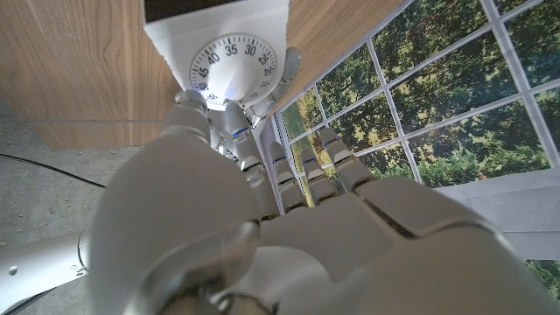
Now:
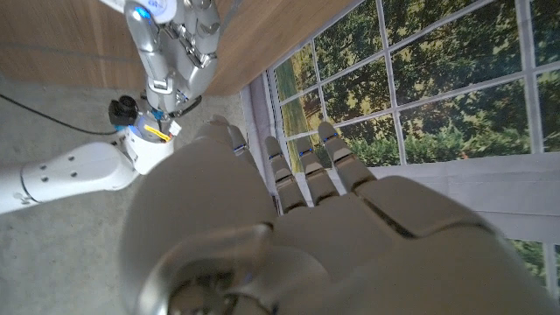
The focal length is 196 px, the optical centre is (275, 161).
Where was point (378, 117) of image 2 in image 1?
[387, 147]
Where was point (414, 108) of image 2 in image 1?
[421, 135]
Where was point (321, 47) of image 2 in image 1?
[323, 90]
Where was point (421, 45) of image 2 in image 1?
[417, 80]
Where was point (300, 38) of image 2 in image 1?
[303, 84]
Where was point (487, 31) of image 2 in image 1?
[476, 63]
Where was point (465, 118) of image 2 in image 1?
[474, 140]
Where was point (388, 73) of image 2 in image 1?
[391, 106]
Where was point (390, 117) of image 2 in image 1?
[399, 145]
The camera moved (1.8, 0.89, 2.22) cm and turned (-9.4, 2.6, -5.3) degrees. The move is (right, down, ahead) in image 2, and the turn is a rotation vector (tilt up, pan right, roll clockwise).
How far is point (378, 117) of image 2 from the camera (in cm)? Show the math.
Same point in image 1: (387, 147)
Lens distortion: small
Corrected for the turn = (387, 147) rotated by (9.4, -2.6, 5.3) degrees = (380, 125)
Disparity in y = 125 − 117 = 8 px, too small to triangulate
Depth by eye ≈ 51.5 cm
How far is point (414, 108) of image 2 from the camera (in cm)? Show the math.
Same point in image 1: (421, 135)
Lens distortion: small
Corrected for the turn = (421, 135) rotated by (9.4, -2.6, 5.3) degrees = (415, 116)
Disparity in y = 116 − 108 = 8 px, too small to triangulate
Depth by eye ≈ 45.4 cm
